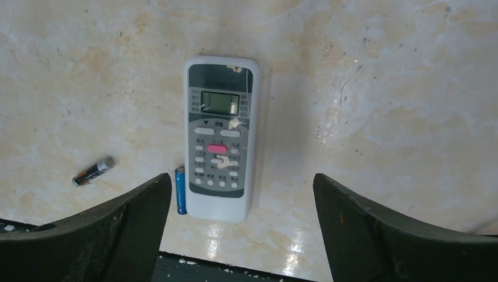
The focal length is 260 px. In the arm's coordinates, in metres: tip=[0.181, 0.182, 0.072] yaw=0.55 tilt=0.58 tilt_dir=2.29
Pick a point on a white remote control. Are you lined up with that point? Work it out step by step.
White remote control: at (222, 77)
Spot straight below the gripper: (250, 153)
Error right in the picture ~ -0.019 m
Error up in the picture ~ 0.055 m
Picture right, in the arm's axes = (cos(yaw), sin(yaw)) = (cos(0.55), sin(0.55)) = (0.853, 0.523)
Picture up, in the arm's axes = (-sin(yaw), cos(yaw)) = (-0.523, 0.853)
Move = error right * picture right + error up * picture up = -0.019 * (0.853, 0.523) + 0.055 * (-0.523, 0.853) = (-0.045, 0.037) m
New position = tip + move = (0.181, 0.182) + (-0.045, 0.037) = (0.136, 0.219) m
Distance to move = sqrt((-0.045)**2 + 0.037**2) = 0.058 m
Lined up (within 0.02 m)? 0.058 >= 0.02, so no
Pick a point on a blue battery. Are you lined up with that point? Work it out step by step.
Blue battery: at (180, 170)
Spot straight below the gripper: (250, 153)
Error right in the picture ~ -0.059 m
Error up in the picture ~ -0.021 m
Picture right, in the arm's axes = (cos(yaw), sin(yaw)) = (cos(0.55), sin(0.55)) = (0.853, 0.523)
Picture up, in the arm's axes = (-sin(yaw), cos(yaw)) = (-0.523, 0.853)
Move = error right * picture right + error up * picture up = -0.059 * (0.853, 0.523) + (-0.021) * (-0.523, 0.853) = (-0.039, -0.049) m
New position = tip + move = (0.181, 0.182) + (-0.039, -0.049) = (0.142, 0.133) m
Distance to move = sqrt((-0.039)**2 + (-0.049)**2) = 0.063 m
Lined up (within 0.02 m)? 0.063 >= 0.02, so no
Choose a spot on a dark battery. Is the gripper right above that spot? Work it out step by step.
Dark battery: at (104, 164)
Spot straight below the gripper: (250, 153)
Error right in the picture ~ -0.125 m
Error up in the picture ~ -0.018 m
Picture right, in the arm's axes = (cos(yaw), sin(yaw)) = (cos(0.55), sin(0.55)) = (0.853, 0.523)
Picture up, in the arm's axes = (-sin(yaw), cos(yaw)) = (-0.523, 0.853)
Move = error right * picture right + error up * picture up = -0.125 * (0.853, 0.523) + (-0.018) * (-0.523, 0.853) = (-0.097, -0.081) m
New position = tip + move = (0.181, 0.182) + (-0.097, -0.081) = (0.084, 0.101) m
Distance to move = sqrt((-0.097)**2 + (-0.081)**2) = 0.126 m
Lined up (within 0.02 m)? 0.126 >= 0.02, so no
